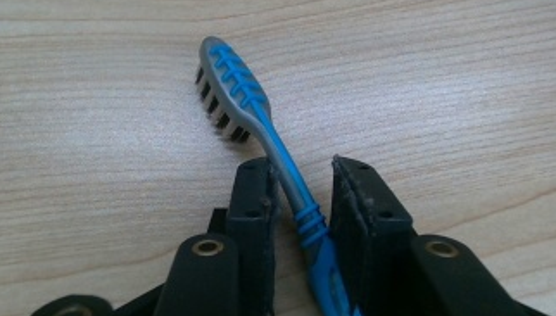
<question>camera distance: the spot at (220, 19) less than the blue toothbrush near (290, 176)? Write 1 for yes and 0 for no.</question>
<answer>0</answer>
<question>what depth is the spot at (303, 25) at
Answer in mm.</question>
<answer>131mm</answer>
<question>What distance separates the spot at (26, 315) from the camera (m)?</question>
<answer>0.10m</answer>
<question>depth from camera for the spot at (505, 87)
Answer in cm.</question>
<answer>13cm</answer>
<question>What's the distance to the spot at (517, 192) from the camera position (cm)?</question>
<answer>12cm</answer>
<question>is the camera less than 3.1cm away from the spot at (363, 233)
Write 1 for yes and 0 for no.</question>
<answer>0</answer>
